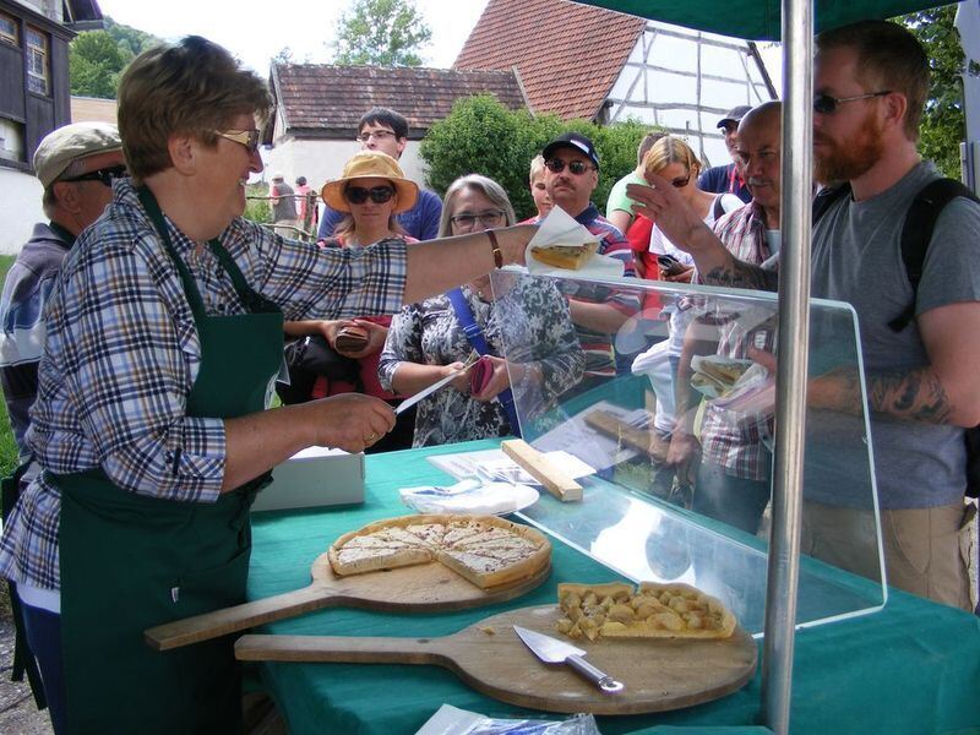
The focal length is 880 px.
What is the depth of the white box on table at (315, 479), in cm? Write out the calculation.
Edges: (253, 503), (365, 494)
Real size across the line of sight ≈ 27.9 cm
Size in the image = √((365 − 253)² + (503 − 494)²) = 112 px
Depth = focal length × real size ÷ size in the image = 880 × 27.9 ÷ 112 = 219.2 cm
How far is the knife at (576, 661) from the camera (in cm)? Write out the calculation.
Edges: (515, 632), (623, 685)
Real size across the line of sight ≈ 17.7 cm
Size in the image = √((623 − 515)² + (685 − 632)²) = 120 px
Depth = focal length × real size ÷ size in the image = 880 × 17.7 ÷ 120 = 129.8 cm
